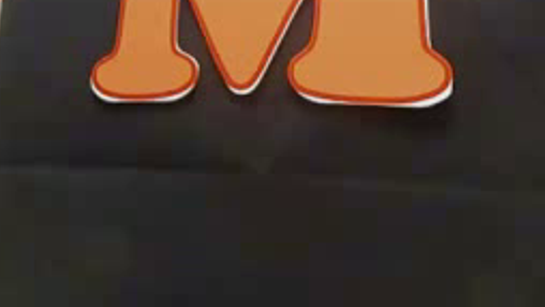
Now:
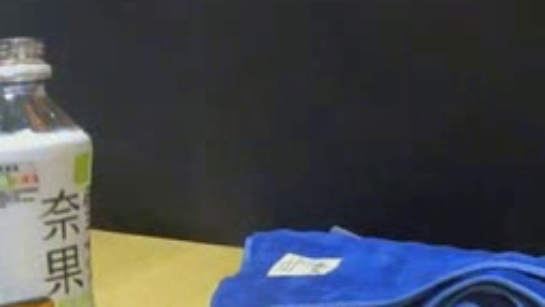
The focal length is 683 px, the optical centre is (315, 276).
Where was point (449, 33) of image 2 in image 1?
[167, 233]
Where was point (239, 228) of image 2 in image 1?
out of view
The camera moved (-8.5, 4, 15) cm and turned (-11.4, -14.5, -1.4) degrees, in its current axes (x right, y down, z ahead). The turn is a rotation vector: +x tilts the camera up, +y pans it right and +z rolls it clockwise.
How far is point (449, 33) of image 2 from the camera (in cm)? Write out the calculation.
In image 1: (167, 233)
Lens distortion: too large to triangulate
Depth by eye ≈ 52.5 cm
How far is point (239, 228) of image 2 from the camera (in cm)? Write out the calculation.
In image 1: out of view, so can't triangulate
Depth by eye ≈ 69.4 cm
